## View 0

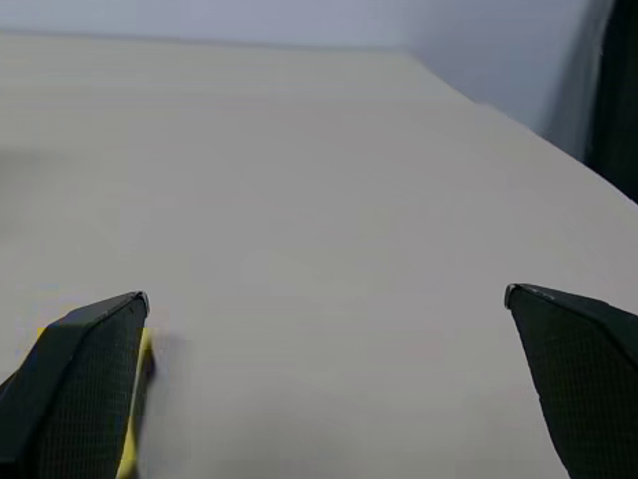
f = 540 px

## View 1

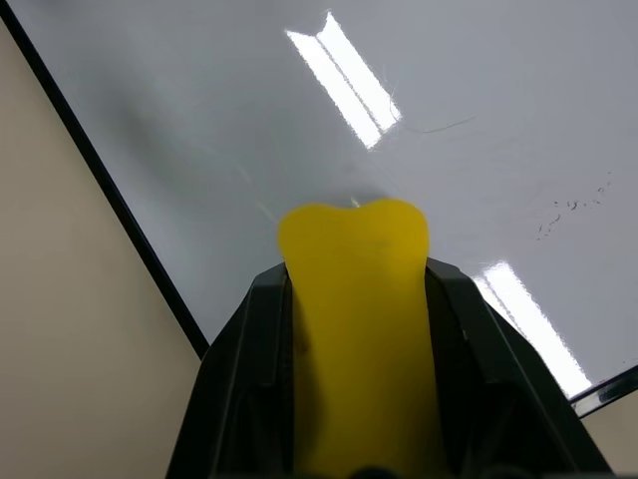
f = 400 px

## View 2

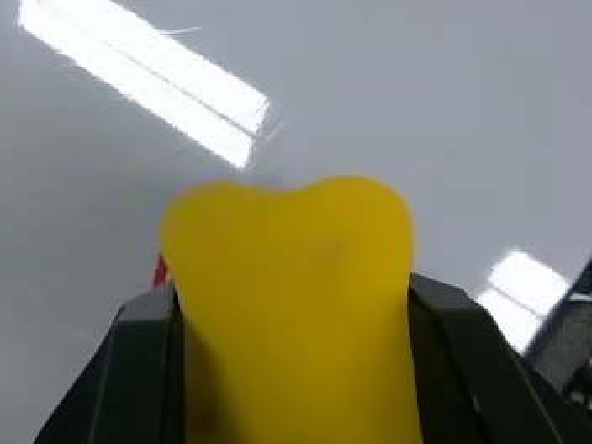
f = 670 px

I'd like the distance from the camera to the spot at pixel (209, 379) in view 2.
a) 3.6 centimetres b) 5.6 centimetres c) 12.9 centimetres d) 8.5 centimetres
d
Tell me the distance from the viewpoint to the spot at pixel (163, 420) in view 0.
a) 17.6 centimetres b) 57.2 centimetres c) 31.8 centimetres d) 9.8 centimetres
a
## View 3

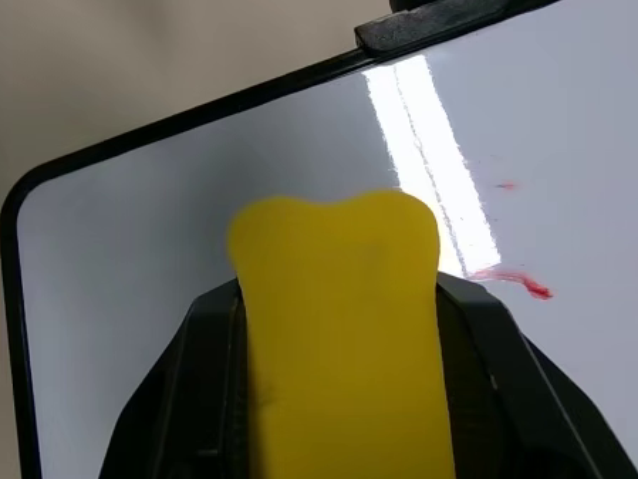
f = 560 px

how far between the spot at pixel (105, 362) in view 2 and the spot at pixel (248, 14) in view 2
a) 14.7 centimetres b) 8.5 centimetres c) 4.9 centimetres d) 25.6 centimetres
b
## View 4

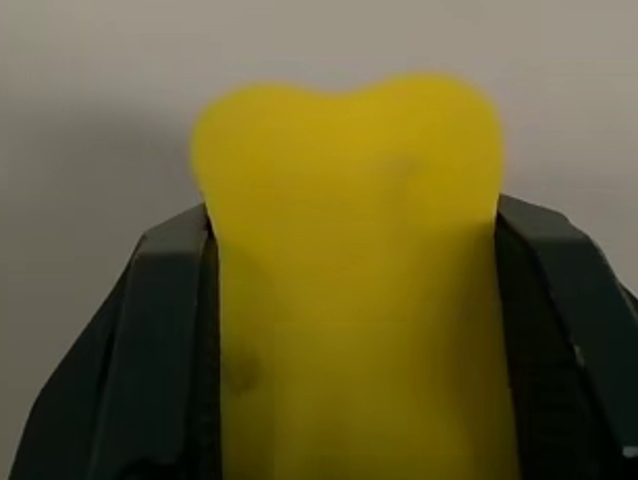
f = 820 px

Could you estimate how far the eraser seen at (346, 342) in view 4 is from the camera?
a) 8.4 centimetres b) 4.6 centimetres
a
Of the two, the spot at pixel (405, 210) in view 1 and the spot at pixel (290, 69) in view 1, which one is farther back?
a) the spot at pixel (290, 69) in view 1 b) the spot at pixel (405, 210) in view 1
a
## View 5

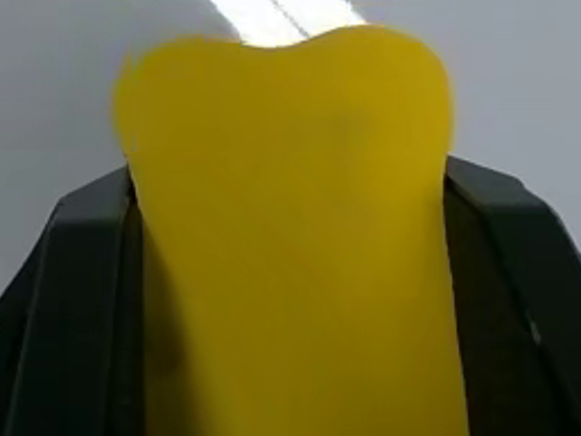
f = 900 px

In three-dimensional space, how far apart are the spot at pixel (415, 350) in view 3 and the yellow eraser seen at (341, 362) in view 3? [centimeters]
1.1 centimetres
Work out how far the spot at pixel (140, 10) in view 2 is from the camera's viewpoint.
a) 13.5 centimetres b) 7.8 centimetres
a
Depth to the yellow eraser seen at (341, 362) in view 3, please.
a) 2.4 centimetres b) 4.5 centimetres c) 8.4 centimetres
c
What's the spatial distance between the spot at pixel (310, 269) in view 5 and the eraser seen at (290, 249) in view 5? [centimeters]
0.3 centimetres
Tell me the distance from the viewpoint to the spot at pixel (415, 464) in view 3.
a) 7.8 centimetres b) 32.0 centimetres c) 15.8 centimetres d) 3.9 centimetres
a
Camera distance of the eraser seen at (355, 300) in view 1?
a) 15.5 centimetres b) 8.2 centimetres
b
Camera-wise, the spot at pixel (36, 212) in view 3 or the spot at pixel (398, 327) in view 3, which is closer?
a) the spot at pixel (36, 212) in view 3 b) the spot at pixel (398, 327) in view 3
b
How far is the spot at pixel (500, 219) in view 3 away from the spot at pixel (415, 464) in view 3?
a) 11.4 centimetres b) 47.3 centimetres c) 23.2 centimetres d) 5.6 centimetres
d
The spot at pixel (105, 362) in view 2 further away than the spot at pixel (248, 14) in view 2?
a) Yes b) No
b
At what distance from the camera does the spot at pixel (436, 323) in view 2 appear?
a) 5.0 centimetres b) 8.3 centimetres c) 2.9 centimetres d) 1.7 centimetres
b
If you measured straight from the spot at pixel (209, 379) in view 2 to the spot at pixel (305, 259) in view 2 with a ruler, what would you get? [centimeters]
2.1 centimetres
